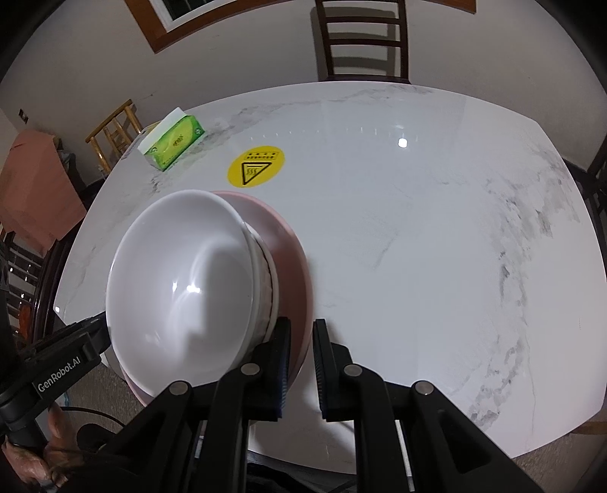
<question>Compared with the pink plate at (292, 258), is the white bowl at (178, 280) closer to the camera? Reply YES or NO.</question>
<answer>NO</answer>
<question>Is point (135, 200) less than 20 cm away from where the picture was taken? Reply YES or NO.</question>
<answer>NO</answer>
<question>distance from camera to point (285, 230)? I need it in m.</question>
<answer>0.131 m</answer>
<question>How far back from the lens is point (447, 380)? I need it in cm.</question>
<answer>17.4 cm</answer>
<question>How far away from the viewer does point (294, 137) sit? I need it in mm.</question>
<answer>358 mm</answer>
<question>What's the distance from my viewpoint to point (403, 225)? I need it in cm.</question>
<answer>25.1 cm</answer>
